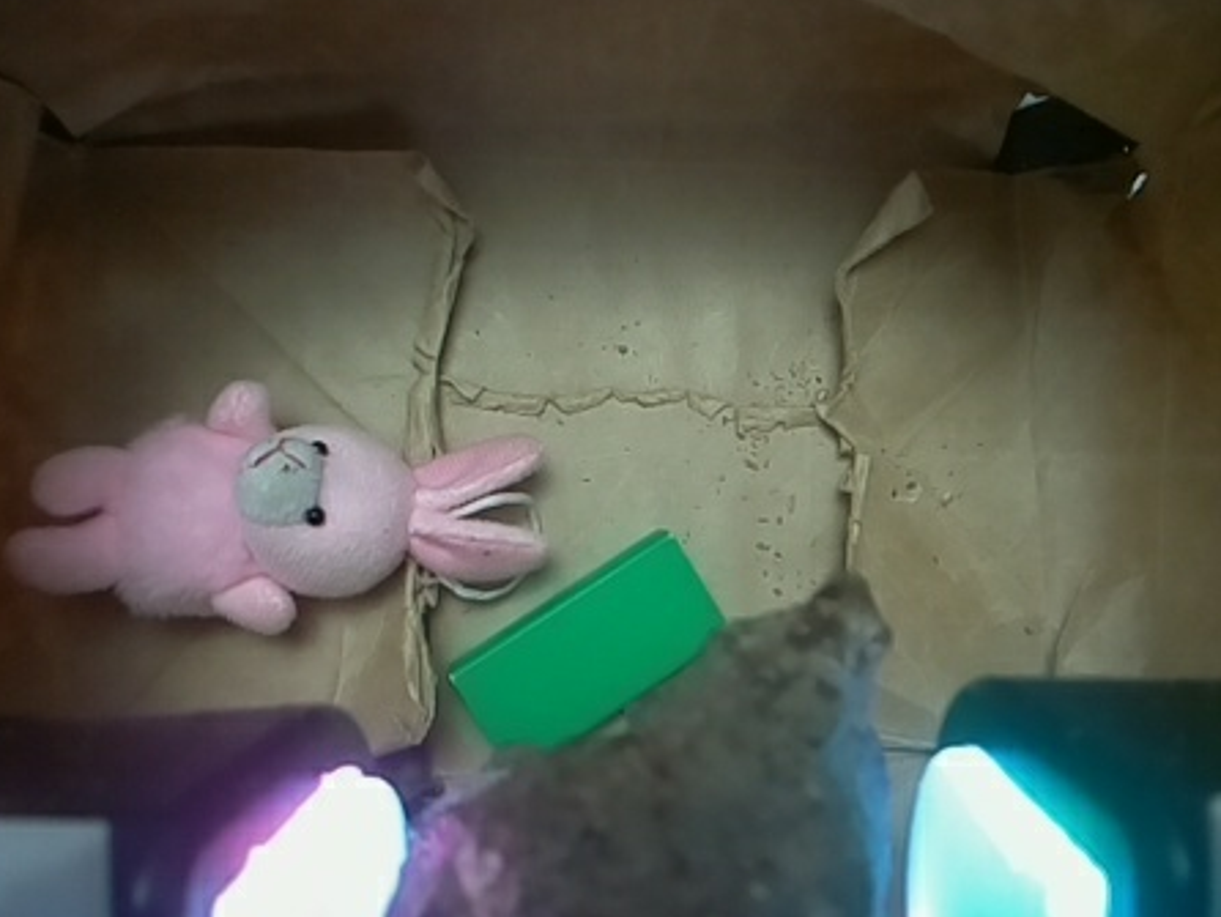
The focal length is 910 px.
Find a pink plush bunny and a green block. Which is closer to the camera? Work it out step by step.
Pink plush bunny: pixel (234, 513), depth ≈ 18.7 cm
Green block: pixel (598, 644), depth ≈ 21.6 cm
Comparison: 18.7 < 21.6
Answer: pink plush bunny
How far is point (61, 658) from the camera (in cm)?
20.2
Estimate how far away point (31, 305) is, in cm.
21.4
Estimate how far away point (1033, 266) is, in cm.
24.2
